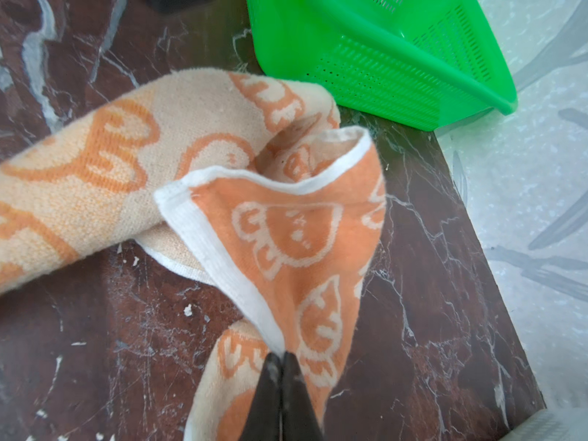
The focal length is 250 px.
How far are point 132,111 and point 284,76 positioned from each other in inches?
6.39

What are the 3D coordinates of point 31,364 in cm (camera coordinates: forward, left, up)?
(10.8, 12.4, -6.4)

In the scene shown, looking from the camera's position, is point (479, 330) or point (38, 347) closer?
point (38, 347)

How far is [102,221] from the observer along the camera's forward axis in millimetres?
104

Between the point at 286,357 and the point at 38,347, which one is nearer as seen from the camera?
the point at 286,357

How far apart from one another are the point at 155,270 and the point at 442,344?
0.949 ft

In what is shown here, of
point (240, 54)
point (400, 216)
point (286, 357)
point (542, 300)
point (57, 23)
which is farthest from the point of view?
point (542, 300)

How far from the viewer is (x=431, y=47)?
418 mm

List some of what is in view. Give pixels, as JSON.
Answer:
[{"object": "orange-cream towel", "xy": [201, 160]}]

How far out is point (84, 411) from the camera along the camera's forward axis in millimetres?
114

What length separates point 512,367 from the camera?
335 millimetres

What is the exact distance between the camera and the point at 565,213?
13.70 inches

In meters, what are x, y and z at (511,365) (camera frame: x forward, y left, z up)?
(0.335, -0.275, -0.173)

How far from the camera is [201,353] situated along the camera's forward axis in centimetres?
14.9

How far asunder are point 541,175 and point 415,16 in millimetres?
296

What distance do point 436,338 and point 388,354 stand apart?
7.7cm

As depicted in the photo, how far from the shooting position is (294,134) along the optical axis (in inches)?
6.56

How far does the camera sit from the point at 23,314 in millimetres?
111
